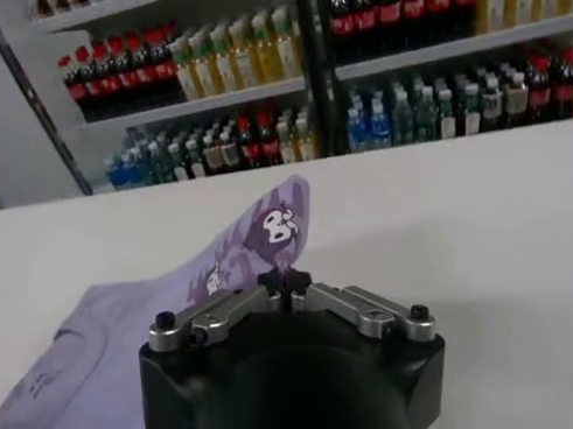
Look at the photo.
Question: Camera-to-pixel (77, 91) range, in m? Reply in plain English.
Answer: Pixel (77, 91) appears at a camera distance of 1.41 m.

Question: Camera-to-pixel (518, 307) range, in m? Reply in plain English.
Answer: Pixel (518, 307) appears at a camera distance of 0.28 m.

Question: Camera-to-pixel (362, 105) range, in m? Reply in plain English.
Answer: Pixel (362, 105) appears at a camera distance of 1.37 m.

Question: Camera-to-pixel (37, 213) range, in m? Reply in plain English.
Answer: Pixel (37, 213) appears at a camera distance of 0.65 m.

Question: Camera-to-pixel (363, 47) range, in m? Reply in plain English.
Answer: Pixel (363, 47) appears at a camera distance of 1.22 m.

